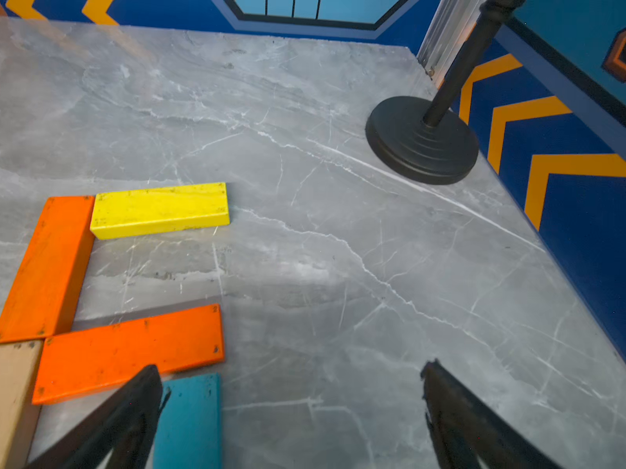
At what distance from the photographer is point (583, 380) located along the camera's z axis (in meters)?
0.195

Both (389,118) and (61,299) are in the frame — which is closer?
(61,299)

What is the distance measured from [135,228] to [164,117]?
0.131 meters

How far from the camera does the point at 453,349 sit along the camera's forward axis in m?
0.187

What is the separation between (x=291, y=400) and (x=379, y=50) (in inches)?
17.15

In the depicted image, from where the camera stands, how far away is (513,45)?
0.339 meters

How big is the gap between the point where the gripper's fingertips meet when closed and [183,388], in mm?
74

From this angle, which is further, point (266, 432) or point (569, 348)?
point (569, 348)

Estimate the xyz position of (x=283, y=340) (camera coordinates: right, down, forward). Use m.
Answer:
(-0.020, 0.062, 0.167)

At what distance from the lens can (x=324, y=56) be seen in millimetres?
362

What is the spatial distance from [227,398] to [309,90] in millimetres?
301

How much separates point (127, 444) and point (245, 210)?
0.155 meters

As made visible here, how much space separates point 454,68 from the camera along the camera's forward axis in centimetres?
23.2

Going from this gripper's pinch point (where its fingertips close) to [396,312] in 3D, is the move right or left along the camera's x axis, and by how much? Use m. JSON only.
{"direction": "right", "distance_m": 0.065}

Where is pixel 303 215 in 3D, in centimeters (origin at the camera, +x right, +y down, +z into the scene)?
(-0.9, -1.5, 22.0)

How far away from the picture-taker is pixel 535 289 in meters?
0.226

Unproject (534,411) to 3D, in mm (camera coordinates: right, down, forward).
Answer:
(138, 103, 178)

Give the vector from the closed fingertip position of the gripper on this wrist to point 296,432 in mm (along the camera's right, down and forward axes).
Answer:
(-3, 52, 49)

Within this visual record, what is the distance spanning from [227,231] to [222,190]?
0.029 metres

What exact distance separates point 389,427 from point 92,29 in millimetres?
487

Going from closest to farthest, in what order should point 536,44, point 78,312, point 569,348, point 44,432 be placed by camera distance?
point 44,432 < point 78,312 < point 569,348 < point 536,44

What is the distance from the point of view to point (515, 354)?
194 millimetres

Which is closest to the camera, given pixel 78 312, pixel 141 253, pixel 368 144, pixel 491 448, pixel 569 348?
pixel 491 448

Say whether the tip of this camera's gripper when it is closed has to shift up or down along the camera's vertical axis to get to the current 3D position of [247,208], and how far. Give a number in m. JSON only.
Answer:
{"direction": "up", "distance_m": 0.069}

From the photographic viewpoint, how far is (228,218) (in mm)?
194

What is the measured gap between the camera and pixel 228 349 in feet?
0.516
